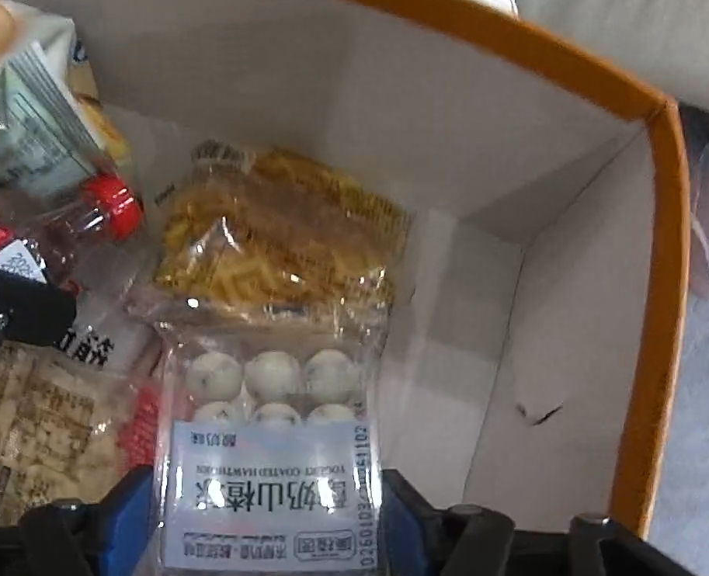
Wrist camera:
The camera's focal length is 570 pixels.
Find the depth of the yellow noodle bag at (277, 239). About 19.5 cm
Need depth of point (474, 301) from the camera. About 23.8 cm
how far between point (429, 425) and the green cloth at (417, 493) Green cloth not visible
